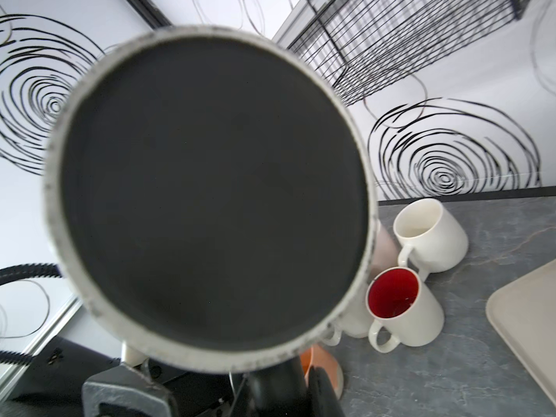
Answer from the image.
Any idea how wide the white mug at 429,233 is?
Approx. 103 mm.
